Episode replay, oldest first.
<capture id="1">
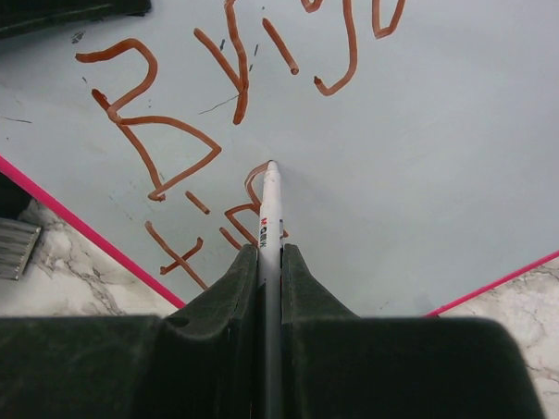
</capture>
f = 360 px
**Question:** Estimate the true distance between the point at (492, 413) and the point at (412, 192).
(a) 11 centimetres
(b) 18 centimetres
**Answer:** (b) 18 centimetres

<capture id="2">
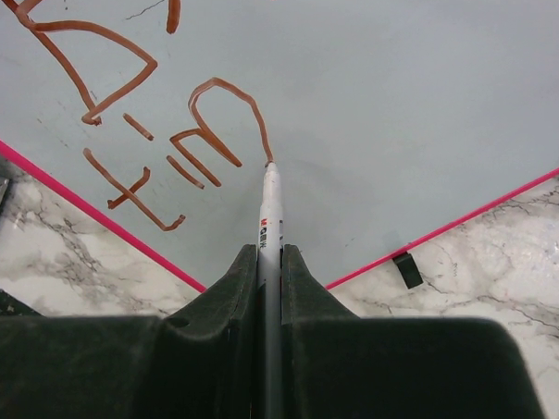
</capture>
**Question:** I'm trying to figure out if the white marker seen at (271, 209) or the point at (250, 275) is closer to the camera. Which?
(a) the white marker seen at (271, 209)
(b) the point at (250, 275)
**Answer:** (b) the point at (250, 275)

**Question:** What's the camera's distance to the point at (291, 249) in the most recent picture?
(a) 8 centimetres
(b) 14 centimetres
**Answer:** (b) 14 centimetres

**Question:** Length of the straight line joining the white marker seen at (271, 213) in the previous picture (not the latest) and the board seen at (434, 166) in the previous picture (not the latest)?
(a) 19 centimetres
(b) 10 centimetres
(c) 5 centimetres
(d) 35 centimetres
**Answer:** (b) 10 centimetres

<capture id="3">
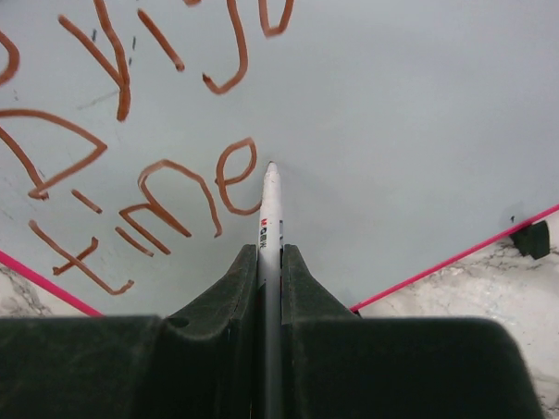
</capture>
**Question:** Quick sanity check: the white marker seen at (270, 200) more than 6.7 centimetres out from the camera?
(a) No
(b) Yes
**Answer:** (b) Yes

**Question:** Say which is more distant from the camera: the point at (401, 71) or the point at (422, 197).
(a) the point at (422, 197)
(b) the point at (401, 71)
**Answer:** (a) the point at (422, 197)

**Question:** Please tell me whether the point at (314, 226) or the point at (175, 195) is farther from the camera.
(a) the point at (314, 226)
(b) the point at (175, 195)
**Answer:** (a) the point at (314, 226)

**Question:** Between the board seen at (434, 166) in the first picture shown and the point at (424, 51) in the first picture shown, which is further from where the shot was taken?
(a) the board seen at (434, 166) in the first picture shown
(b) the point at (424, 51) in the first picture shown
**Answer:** (a) the board seen at (434, 166) in the first picture shown

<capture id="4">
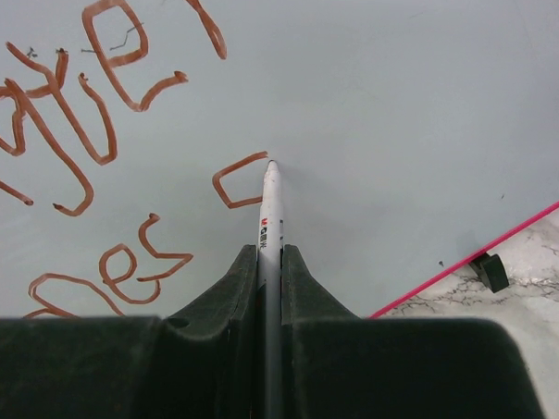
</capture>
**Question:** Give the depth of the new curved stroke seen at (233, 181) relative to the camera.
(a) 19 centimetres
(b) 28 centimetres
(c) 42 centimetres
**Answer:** (a) 19 centimetres

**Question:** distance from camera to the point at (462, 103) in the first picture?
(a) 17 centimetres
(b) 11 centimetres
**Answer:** (a) 17 centimetres

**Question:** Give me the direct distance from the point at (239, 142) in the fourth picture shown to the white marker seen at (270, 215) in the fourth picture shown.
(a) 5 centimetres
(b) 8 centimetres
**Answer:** (a) 5 centimetres

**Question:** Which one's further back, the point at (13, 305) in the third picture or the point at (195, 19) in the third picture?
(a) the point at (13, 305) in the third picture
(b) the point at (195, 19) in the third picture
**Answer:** (a) the point at (13, 305) in the third picture

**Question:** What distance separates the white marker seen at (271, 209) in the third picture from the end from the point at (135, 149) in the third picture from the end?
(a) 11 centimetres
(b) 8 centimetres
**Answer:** (b) 8 centimetres

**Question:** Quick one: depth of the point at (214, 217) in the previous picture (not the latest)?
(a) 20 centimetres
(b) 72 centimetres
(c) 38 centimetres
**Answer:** (a) 20 centimetres

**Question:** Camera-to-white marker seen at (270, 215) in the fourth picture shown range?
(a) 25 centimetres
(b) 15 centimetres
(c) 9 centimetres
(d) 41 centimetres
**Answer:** (b) 15 centimetres

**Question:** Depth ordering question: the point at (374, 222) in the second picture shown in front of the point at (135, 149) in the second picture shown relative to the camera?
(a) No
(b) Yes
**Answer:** (a) No

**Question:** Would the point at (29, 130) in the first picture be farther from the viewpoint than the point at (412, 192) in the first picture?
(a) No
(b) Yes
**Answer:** (a) No

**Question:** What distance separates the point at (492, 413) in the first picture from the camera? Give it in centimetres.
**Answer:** 3 centimetres

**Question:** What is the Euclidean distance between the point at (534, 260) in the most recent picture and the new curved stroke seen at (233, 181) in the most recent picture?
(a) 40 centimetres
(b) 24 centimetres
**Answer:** (b) 24 centimetres

